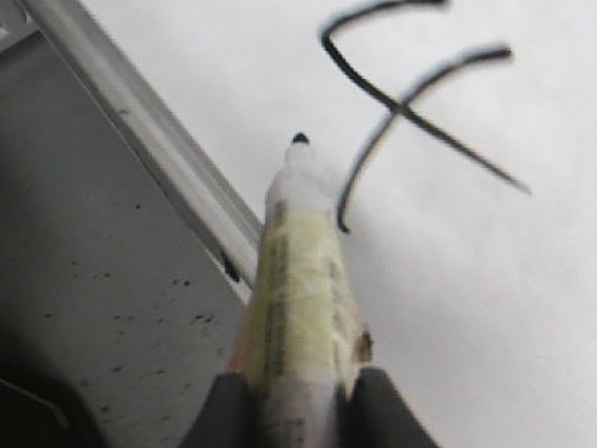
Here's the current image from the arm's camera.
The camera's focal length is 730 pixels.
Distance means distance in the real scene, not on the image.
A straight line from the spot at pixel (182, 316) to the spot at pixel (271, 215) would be 97.7 centimeters long.
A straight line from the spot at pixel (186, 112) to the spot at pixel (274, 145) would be 4.1 centimeters long.
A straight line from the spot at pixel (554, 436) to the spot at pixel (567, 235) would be 6.2 centimeters long.
